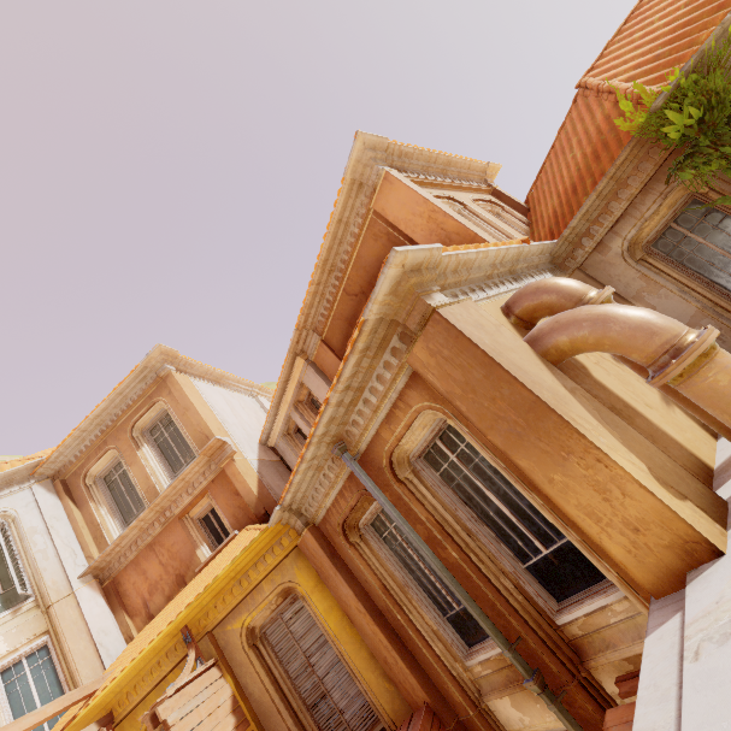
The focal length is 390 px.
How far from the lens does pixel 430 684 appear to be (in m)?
6.45

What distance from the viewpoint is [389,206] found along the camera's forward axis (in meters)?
8.08

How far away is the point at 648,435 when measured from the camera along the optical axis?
4.36m

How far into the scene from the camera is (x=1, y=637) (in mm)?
10157

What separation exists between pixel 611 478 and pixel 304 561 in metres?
6.41

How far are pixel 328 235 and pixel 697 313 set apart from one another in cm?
741

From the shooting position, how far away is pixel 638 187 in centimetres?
684

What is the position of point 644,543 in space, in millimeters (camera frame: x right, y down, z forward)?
(2501, 1591, 3428)

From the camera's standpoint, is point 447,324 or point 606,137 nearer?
point 447,324

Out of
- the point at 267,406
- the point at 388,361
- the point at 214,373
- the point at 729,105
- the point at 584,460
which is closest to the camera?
the point at 584,460

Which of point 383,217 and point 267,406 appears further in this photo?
point 267,406

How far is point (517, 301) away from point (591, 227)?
149 inches

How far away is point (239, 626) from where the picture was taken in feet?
26.3

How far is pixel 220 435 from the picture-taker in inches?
475

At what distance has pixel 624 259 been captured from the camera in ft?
24.0

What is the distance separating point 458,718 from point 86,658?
9.98 m

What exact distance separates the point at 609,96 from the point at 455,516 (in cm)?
843

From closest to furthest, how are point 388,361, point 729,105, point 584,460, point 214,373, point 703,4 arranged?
point 584,460 → point 388,361 → point 729,105 → point 703,4 → point 214,373

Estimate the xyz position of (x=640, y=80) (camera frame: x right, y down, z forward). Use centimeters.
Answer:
(477, -496, 660)

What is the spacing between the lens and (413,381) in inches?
199

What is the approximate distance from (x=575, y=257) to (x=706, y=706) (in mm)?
7357

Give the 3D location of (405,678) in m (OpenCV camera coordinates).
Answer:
(0.69, 5.37, 6.64)

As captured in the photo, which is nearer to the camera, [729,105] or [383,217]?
[729,105]
